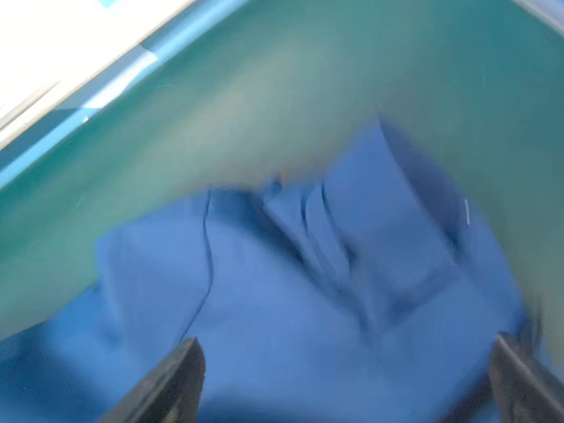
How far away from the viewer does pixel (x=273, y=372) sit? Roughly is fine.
about 24 centimeters
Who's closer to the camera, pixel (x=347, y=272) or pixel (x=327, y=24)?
pixel (x=347, y=272)
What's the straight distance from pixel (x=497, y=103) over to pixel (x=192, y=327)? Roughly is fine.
about 31 centimeters
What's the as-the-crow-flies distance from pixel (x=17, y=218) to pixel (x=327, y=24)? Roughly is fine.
about 50 centimeters
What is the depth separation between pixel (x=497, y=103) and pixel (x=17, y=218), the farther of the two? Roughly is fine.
about 27 centimeters
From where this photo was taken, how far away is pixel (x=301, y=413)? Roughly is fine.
about 24 centimeters
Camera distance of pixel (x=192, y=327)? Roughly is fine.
about 26 centimeters
